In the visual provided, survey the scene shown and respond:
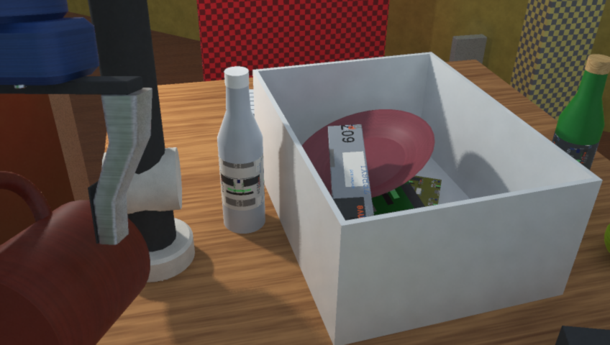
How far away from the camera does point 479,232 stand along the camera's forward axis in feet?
1.991

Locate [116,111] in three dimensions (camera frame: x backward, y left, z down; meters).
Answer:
(-0.258, 0.085, -0.028)

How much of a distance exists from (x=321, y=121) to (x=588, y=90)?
39.5cm

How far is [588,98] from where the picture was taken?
776mm

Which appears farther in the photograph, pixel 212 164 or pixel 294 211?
pixel 212 164

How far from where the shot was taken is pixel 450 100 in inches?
35.16

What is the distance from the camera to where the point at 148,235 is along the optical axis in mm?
702

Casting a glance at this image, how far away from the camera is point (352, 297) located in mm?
603

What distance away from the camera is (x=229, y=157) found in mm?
741

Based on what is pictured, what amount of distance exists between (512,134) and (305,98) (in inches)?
12.73

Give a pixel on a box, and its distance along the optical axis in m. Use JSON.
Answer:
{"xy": [349, 172], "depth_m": 0.720}

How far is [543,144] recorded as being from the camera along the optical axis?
2.281ft

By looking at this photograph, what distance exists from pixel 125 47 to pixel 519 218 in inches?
17.83

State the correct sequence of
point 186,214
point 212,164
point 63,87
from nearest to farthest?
point 63,87
point 186,214
point 212,164

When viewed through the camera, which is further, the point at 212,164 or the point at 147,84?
the point at 212,164

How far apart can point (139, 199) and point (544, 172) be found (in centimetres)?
48.7

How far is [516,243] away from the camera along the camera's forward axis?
0.634 meters

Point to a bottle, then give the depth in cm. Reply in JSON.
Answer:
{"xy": [241, 157], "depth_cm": 73.9}

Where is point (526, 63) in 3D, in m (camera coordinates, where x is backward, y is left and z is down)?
(-2.476, -0.957, -0.471)
